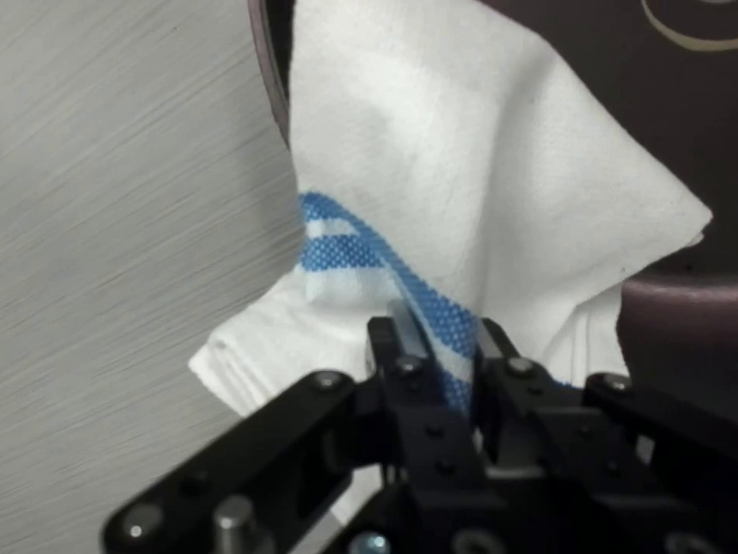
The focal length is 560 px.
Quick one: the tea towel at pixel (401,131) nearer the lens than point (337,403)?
no
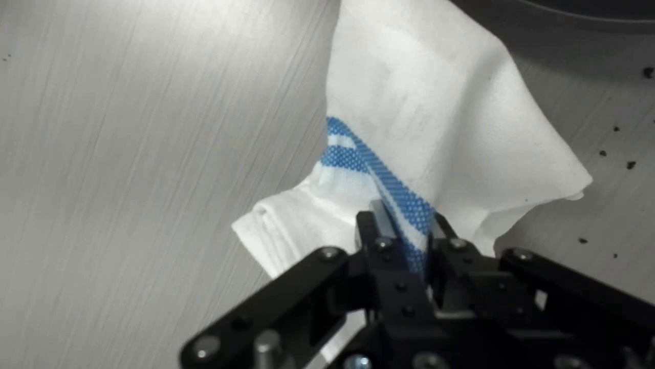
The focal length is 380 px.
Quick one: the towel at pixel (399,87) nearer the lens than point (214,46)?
yes
